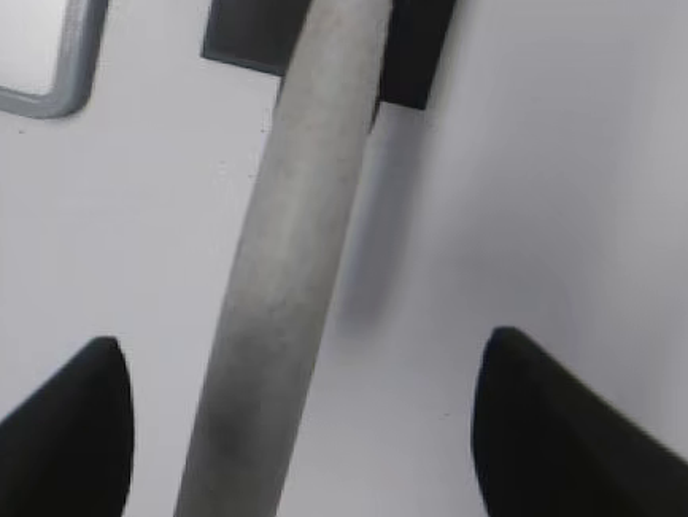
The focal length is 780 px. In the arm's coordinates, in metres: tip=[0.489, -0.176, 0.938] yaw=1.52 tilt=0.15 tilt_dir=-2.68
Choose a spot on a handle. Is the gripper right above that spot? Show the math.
Handle: at (304, 190)
Going straight down, the gripper lands at: (309, 368)
Gap right in the picture ≈ 0.000 m
Gap up in the picture ≈ 0.029 m
Picture right, in the arm's axes = (cos(yaw), sin(yaw)) = (cos(1.52), sin(1.52)) = (0.051, 0.999)
Picture up, in the arm's axes = (-sin(yaw), cos(yaw)) = (-0.999, 0.051)
Move = gap right * picture right + gap up * picture up = 0.000 * (0.051, 0.999) + 0.029 * (-0.999, 0.051) = (-0.029, 0.001) m
New position = tip + move = (0.489, -0.176) + (-0.029, 0.001) = (0.460, -0.175) m
Length of the move = sqrt((-0.029)^2 + 0.001^2) = 0.029 m
Lined up (within 0.02 m)? 0.029 >= 0.02, so no
